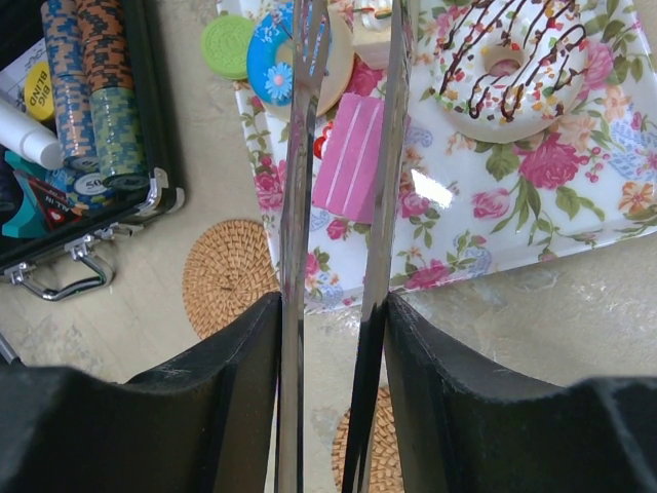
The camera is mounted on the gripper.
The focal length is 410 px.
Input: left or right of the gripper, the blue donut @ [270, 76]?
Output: left
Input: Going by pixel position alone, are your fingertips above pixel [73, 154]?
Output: no
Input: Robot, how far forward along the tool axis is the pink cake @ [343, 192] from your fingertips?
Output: approximately 8.3 centimetres
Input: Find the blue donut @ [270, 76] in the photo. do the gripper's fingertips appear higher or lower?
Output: lower
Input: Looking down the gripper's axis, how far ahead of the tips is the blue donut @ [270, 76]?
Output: approximately 14.3 centimetres
